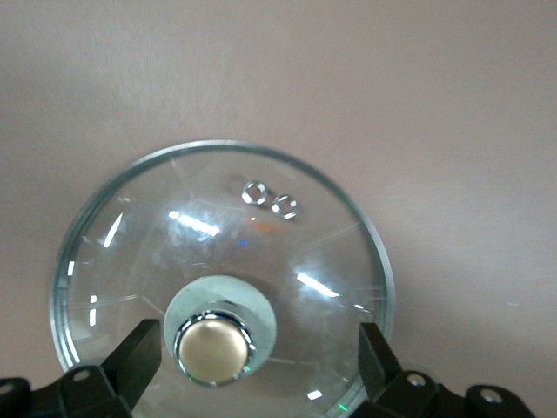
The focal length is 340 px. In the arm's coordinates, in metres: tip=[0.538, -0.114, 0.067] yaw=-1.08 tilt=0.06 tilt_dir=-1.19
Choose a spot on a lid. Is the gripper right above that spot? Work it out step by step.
Lid: at (222, 283)
Where the gripper would land: (260, 304)
Gap right in the image ≈ -0.023 m
Gap up in the image ≈ 0.014 m
Image right, in the arm's axes = (cos(yaw), sin(yaw)) = (cos(-1.08), sin(-1.08)) = (0.471, -0.882)
Image up, in the arm's axes = (-sin(yaw), cos(yaw)) = (0.882, 0.471)
Move = gap right × image right + gap up × image up = -0.023 × (0.471, -0.882) + 0.014 × (0.882, 0.471) = (0.002, 0.027) m
Goal = tip + move = (0.538, -0.114) + (0.002, 0.027) = (0.540, -0.087) m
Distance to move = √(0.002² + 0.027²) = 0.027 m
Lined up (within 0.02 m)? 0.027 ≥ 0.02, so no
